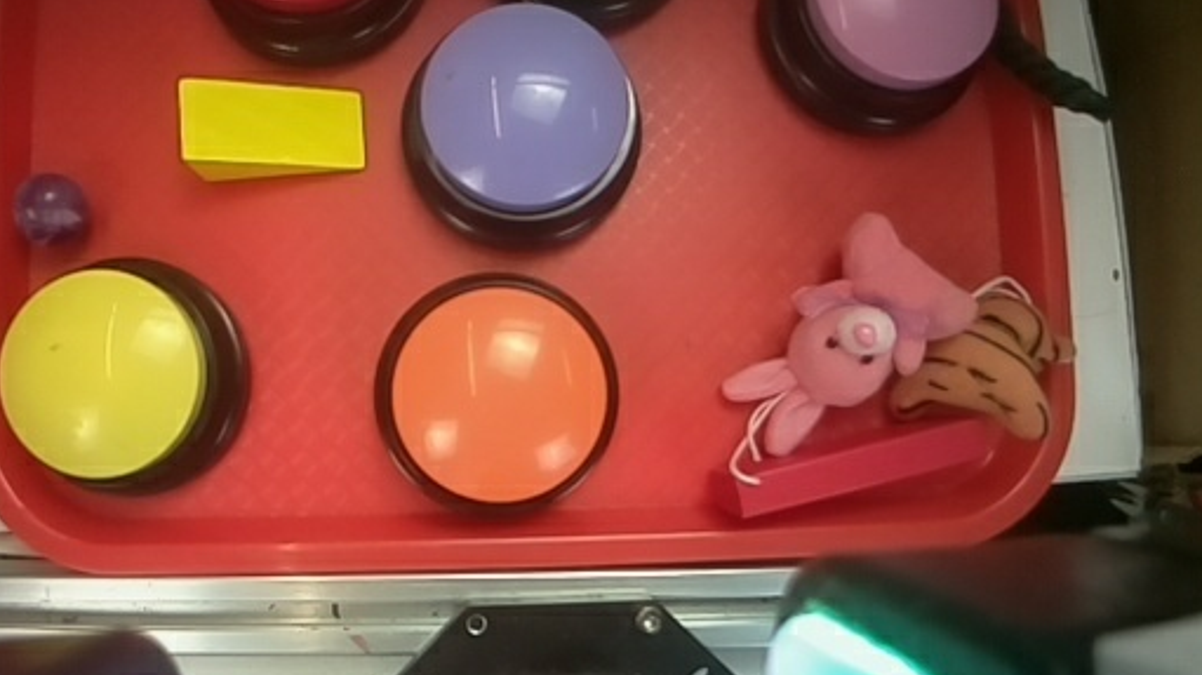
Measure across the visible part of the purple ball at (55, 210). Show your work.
Physical size: about 2.6 cm
Opposite edges: (15, 210), (88, 210)
Apparent size = 88 - 15 = 73 px
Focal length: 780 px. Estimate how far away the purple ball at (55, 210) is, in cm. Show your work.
Depth = focal length * physical size / apparent size = 780 * 2.6 / 73 = 27.8 cm
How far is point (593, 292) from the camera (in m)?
0.286
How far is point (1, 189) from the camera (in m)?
0.276
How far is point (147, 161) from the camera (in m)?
0.286
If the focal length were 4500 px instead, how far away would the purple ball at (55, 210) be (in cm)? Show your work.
Depth = focal length * physical size / apparent size = 4500 * 2.6 / 73 = 160.3 cm
